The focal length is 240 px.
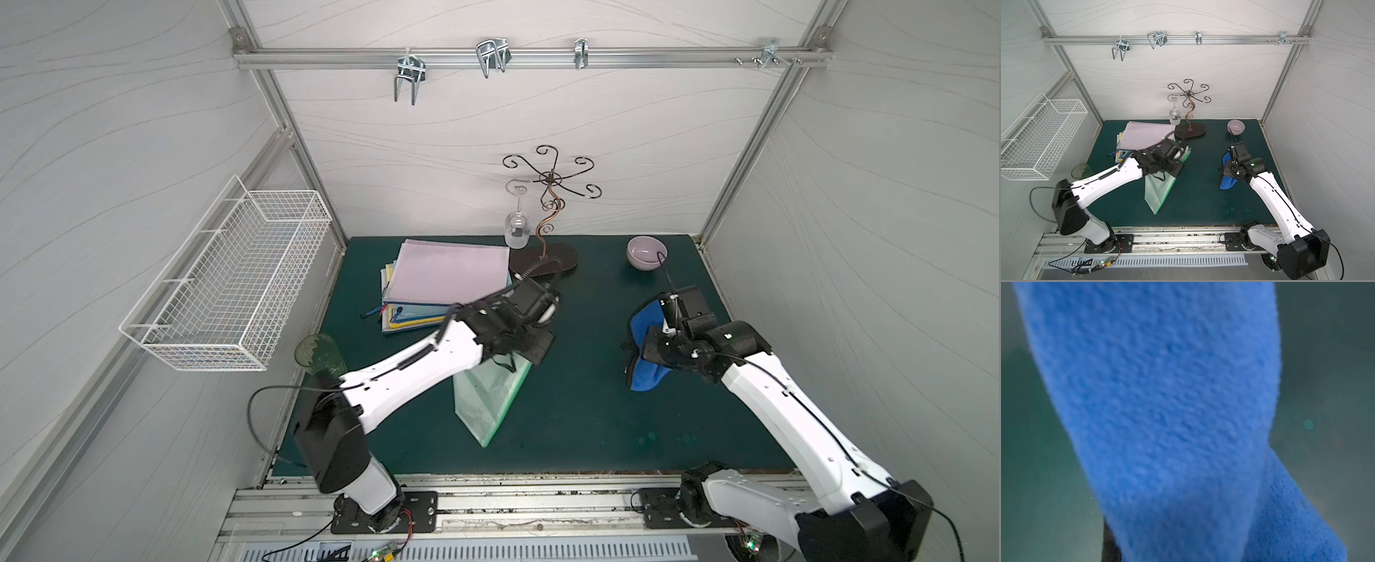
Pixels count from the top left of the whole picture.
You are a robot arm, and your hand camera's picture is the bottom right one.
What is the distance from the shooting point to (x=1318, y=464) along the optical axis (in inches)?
9.87

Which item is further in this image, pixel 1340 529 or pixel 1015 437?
pixel 1015 437

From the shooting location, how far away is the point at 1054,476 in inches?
11.27

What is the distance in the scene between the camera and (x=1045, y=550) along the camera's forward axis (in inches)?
11.23

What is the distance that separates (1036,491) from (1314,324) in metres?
0.364

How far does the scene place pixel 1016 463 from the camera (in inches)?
11.54

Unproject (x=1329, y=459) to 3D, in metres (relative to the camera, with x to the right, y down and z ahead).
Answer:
(0.144, 0.036, 0.249)

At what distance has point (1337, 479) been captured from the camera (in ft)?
0.814

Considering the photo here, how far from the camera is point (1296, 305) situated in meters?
0.256

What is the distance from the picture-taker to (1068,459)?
0.284 meters

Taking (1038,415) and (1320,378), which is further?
(1038,415)

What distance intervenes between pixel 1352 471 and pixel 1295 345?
13.4 centimetres

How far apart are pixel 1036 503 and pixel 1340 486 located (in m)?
0.344

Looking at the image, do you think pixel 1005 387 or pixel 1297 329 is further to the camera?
pixel 1005 387

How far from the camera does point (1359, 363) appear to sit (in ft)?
0.813

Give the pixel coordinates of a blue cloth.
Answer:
(1151, 377)

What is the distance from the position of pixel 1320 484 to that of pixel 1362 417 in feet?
0.247

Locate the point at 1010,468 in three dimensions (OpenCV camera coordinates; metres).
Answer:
(-0.223, 0.054, 0.294)
